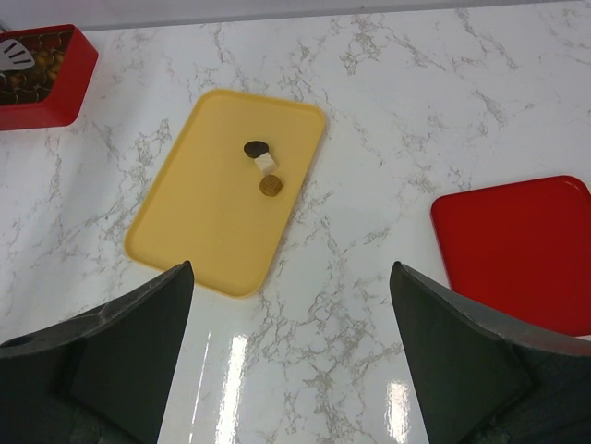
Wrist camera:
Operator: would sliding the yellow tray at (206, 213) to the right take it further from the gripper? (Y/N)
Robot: N
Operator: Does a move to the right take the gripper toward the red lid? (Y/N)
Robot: Y
